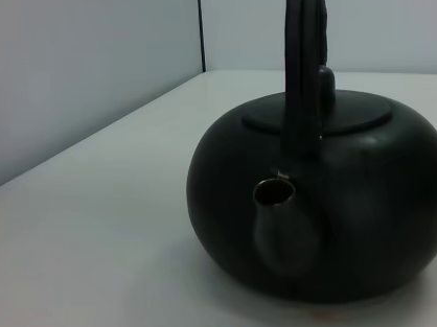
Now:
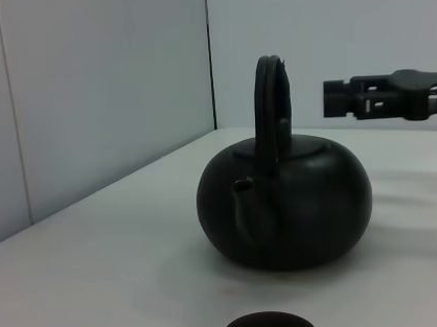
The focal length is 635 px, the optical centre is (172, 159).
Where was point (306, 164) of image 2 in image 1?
[364, 142]
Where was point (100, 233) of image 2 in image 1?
[49, 224]
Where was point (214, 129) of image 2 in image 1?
[202, 71]
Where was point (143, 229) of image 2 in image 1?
[109, 219]
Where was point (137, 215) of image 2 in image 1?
[102, 196]
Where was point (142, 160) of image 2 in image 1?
[112, 114]
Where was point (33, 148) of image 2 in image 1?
out of view
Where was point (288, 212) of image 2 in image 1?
[335, 222]
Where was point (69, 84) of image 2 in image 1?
[8, 12]
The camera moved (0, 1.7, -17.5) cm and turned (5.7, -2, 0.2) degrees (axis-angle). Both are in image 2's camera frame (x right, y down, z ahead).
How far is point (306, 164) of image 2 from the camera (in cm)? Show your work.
Same point in image 1: (364, 142)
Lens distortion: small
Corrected for the turn = (364, 142) rotated by (-5.7, 2, -0.2) degrees = (389, 205)
Parallax in x = 389 - 306 = 83 px
Pixels from centre = 389 - 172 = 217 px
Depth = (focal length * move right - pixels from centre * move ahead) / parallax = (635 * 0 - 217 * (-17.5)) / 83 = (0 - (-3797.5)) / 83 = 3797.5 / 83 = 45.8 cm
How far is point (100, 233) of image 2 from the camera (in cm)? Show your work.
Same point in image 1: (49, 224)
Lens distortion: small
Corrected for the turn = (49, 224) rotated by (-5.7, 2, -0.2) degrees = (71, 289)
Parallax in y = 289 - 233 = 56 px
Pixels from centre = 289 - 159 = 130 px
Depth = (focal length * move down - pixels from centre * move ahead) / parallax = (635 * 1.7 - 130 * (-17.5)) / 56 = (1079.5 - (-2275)) / 56 = 3354.5 / 56 = 59.9 cm
